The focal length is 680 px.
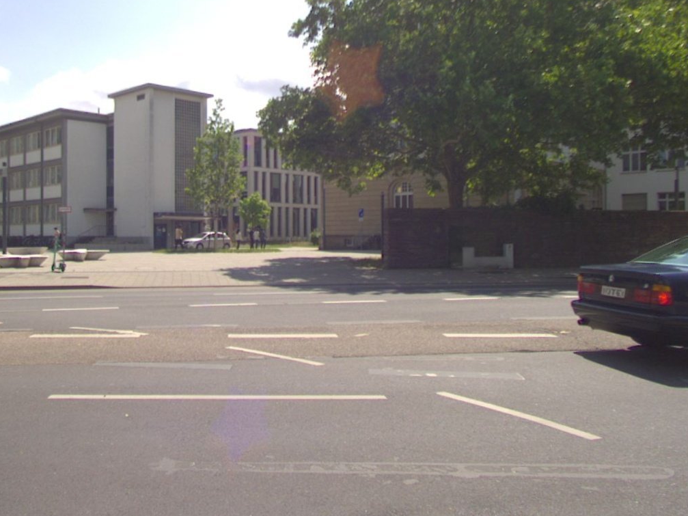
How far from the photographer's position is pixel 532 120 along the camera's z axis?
85.6 feet

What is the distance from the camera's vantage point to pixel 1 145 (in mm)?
60647

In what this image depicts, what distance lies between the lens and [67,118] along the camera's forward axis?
52.9 meters

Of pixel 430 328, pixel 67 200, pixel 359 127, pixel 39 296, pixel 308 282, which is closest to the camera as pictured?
pixel 430 328

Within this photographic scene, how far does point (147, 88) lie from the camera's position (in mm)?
51392

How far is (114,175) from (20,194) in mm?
10794

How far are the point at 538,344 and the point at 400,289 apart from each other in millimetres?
11573

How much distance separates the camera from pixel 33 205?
186 feet

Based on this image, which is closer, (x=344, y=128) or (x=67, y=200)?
(x=344, y=128)

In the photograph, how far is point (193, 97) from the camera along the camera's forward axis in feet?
180

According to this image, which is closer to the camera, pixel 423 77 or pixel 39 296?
pixel 39 296

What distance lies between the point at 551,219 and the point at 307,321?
2066cm

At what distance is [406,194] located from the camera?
4825 centimetres

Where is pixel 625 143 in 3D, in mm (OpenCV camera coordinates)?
(9735, -3965, 26191)

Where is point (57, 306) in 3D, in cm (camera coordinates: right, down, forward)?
(-610, 104, 1387)

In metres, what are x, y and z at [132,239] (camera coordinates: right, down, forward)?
(-17.20, -1.41, 53.59)

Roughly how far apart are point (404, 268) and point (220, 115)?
20011mm

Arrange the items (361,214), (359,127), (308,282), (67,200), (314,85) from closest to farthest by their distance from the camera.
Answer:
1. (308,282)
2. (359,127)
3. (314,85)
4. (361,214)
5. (67,200)

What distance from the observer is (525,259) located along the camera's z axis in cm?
2918

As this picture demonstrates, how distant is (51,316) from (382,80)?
1642 cm

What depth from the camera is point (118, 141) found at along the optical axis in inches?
2151

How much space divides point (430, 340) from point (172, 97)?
49247mm
